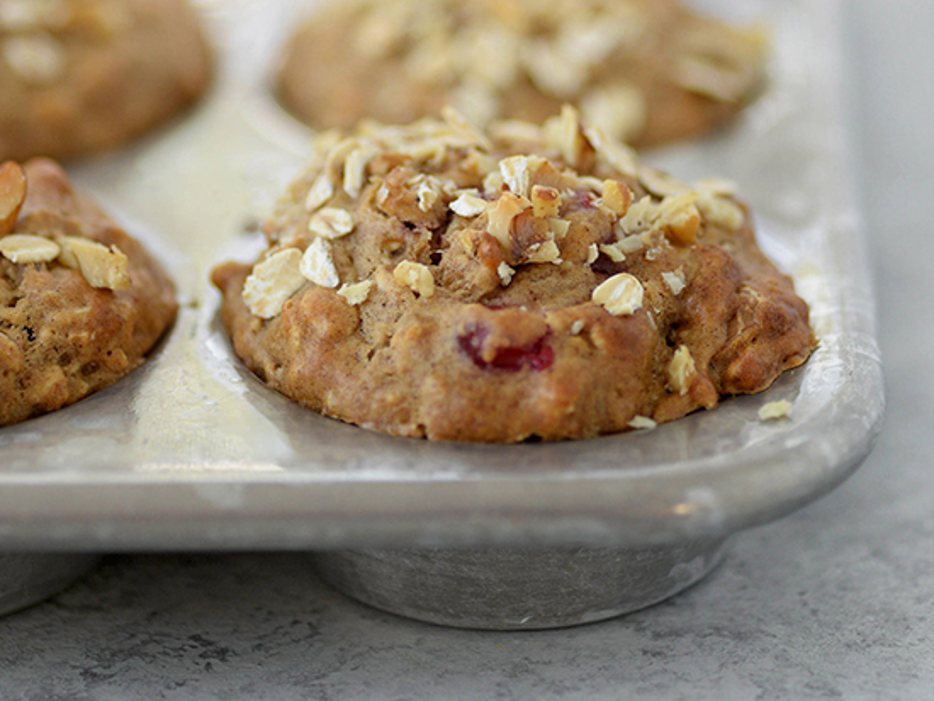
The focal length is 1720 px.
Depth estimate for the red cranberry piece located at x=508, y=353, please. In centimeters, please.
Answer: 20.6 centimeters.
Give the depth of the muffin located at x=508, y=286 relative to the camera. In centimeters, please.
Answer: 21.4 centimeters.
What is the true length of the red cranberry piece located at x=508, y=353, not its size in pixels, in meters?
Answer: 0.011 meters.
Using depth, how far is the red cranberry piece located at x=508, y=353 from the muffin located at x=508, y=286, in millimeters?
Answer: 12 millimeters.
